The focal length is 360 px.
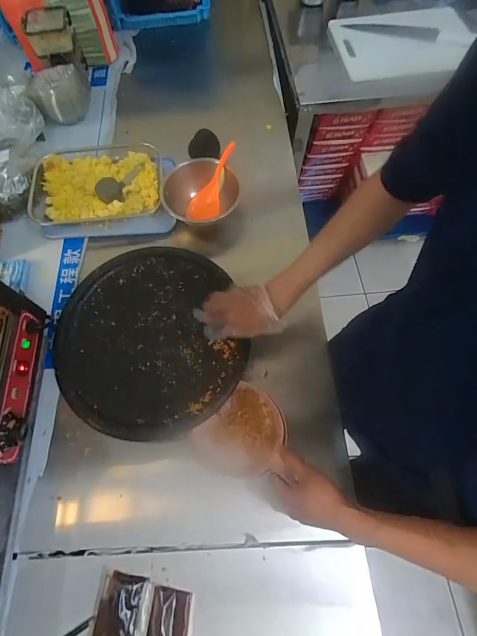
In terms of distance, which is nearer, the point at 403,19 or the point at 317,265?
the point at 317,265

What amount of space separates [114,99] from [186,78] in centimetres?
40.6

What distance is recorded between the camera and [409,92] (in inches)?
34.37

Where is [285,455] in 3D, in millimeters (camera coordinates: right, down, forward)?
(67, 202, 589)

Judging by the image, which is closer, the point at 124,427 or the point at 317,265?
the point at 317,265

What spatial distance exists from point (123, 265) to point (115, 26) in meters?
0.869

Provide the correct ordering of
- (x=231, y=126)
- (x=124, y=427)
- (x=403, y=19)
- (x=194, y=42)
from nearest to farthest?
(x=124, y=427) → (x=403, y=19) → (x=194, y=42) → (x=231, y=126)

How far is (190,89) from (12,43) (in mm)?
600

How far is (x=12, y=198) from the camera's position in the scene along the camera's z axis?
0.751 meters

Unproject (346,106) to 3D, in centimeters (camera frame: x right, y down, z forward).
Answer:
(27.8, -54.6, 87.6)

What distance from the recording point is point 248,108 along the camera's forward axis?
57.60 inches

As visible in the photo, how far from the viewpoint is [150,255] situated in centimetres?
69.7

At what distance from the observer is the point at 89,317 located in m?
0.665

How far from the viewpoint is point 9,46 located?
0.909 metres

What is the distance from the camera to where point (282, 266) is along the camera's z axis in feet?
7.237

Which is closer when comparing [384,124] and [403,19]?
[403,19]

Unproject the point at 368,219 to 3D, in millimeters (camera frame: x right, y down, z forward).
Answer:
(172, -135, 480)

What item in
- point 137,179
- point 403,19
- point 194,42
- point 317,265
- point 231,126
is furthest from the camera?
point 231,126

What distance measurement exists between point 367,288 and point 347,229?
1150 millimetres

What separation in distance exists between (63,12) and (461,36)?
105.1cm

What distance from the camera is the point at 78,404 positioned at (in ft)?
1.982

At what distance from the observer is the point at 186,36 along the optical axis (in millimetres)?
1047

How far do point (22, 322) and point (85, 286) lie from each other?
12.4cm
